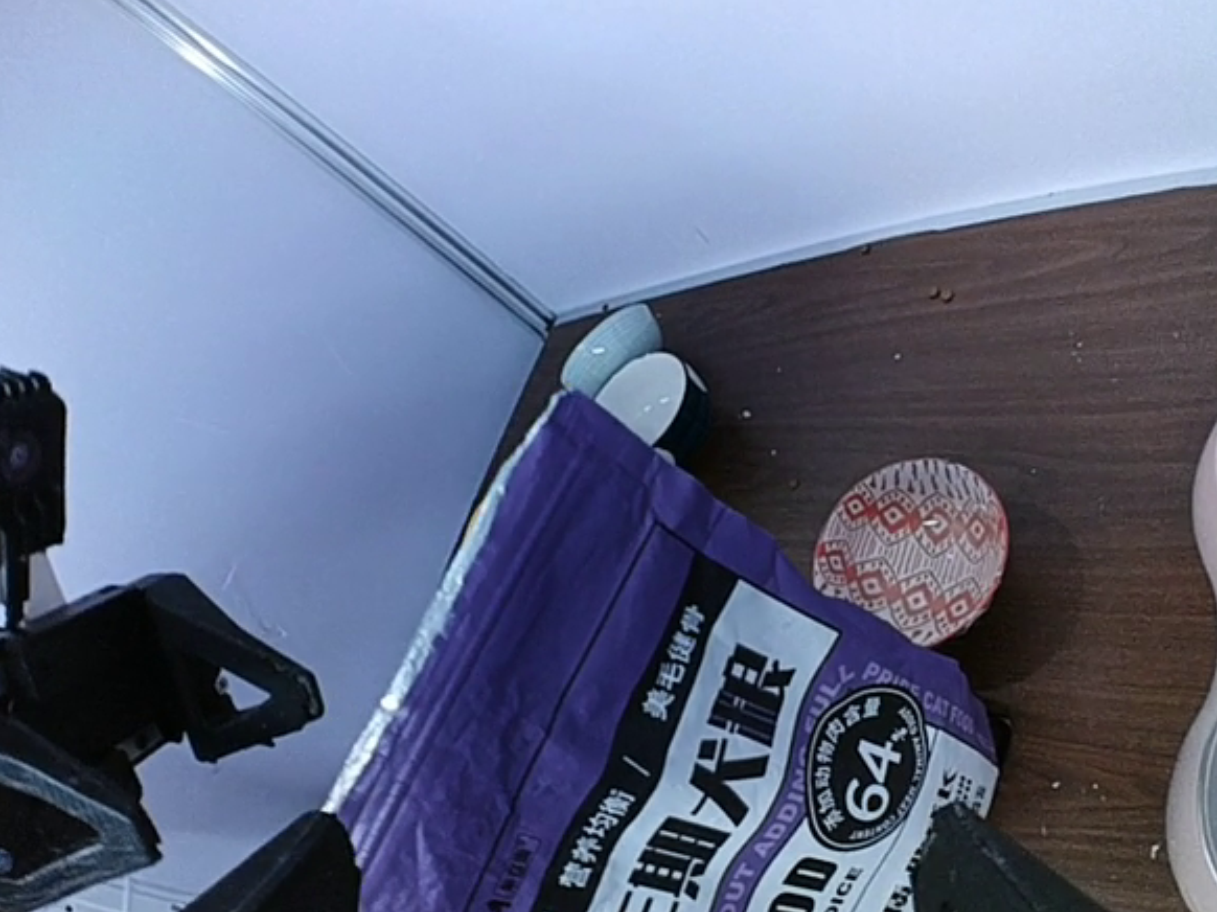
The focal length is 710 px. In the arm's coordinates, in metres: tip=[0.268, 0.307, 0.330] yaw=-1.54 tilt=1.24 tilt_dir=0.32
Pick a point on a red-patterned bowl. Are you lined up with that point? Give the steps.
Red-patterned bowl: pixel (912, 546)
Going straight down, the gripper lands at: (1033, 898)
Offset right in the image ≈ -0.016 m
Offset up in the image ≈ 0.222 m
Image right, in the arm's axes = (cos(yaw), sin(yaw)) = (cos(-1.54), sin(-1.54)) = (0.031, -1.000)
Image up, in the arm's axes = (-sin(yaw), cos(yaw)) = (1.000, 0.031)
Move = offset right × image right + offset up × image up = -0.016 × (0.031, -1.000) + 0.222 × (1.000, 0.031) = (0.222, 0.023) m
Goal = tip + move = (0.268, 0.307) + (0.222, 0.023) = (0.490, 0.330) m
Distance to move = √(0.222² + 0.023²) = 0.223 m
Lined up (within 0.02 m)? 0.223 ≥ 0.02, so no
